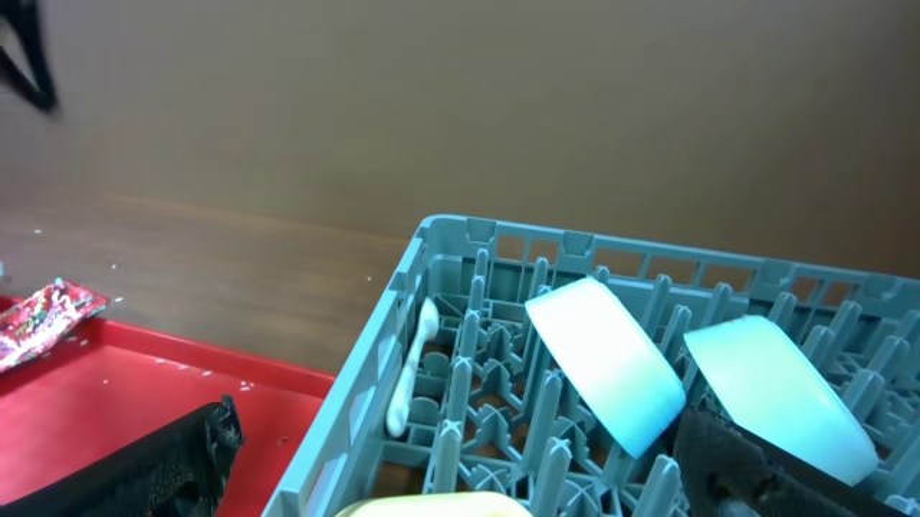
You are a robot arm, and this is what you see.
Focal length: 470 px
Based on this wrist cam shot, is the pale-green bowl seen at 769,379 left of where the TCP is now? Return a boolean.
False
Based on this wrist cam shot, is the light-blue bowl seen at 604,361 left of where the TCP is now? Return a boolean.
False
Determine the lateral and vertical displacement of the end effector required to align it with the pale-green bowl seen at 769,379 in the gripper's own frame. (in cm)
It's 17.3cm to the right and 9.7cm down.
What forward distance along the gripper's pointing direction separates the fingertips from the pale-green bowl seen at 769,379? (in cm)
13.4cm along the approach axis.
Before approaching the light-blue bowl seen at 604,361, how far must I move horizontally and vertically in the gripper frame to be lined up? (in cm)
It's 8.2cm to the right and 8.9cm down.
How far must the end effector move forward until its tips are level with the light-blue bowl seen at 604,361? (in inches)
That'd be 5.5in.
